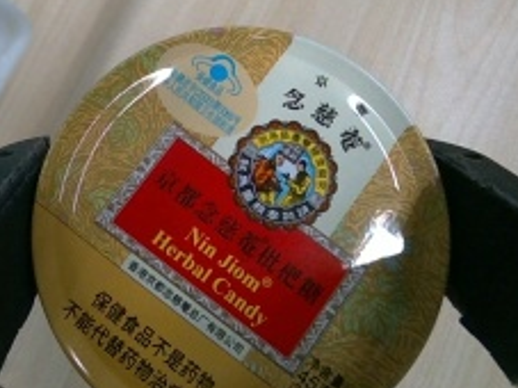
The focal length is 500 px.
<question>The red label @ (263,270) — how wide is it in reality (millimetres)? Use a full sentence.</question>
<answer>To fit around the red label @ (263,270), the fingers should spread 14 millimetres.</answer>
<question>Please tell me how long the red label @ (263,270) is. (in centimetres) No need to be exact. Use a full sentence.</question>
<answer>End to end, the red label @ (263,270) spans about 3 centimetres.</answer>
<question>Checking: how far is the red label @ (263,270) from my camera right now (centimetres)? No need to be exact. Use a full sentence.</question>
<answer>The depth of the red label @ (263,270) is 8 centimetres.</answer>
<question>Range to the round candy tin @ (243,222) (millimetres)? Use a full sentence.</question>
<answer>The round candy tin @ (243,222) has a depth from the camera of 79 millimetres.</answer>
